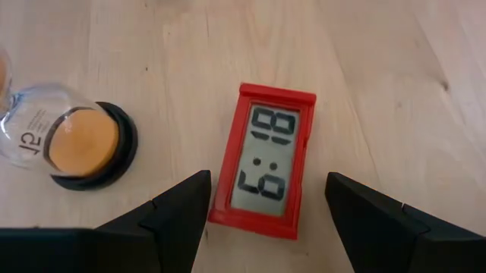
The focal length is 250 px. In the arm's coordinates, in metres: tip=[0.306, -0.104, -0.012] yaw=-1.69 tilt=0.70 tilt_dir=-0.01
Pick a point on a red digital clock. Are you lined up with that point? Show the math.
Red digital clock: at (267, 161)
Spot straight below the gripper: (268, 181)
Gap right in the picture ~ 0.000 m
Gap up in the picture ~ 0.007 m
Picture right, in the arm's axes = (cos(yaw), sin(yaw)) = (cos(-1.69), sin(-1.69)) = (-0.119, -0.993)
Picture up, in the arm's axes = (-sin(yaw), cos(yaw)) = (0.993, -0.119)
Move = gap right * picture right + gap up * picture up = 0.000 * (-0.119, -0.993) + 0.007 * (0.993, -0.119) = (0.007, -0.001) m
Target = tip + move = (0.306, -0.104) + (0.007, -0.001) = (0.313, -0.105) m
Distance to move = sqrt(0.007**2 + (-0.001)**2) = 0.007 m
Lined up (within 0.02 m)? 0.007 < 0.02, so yes
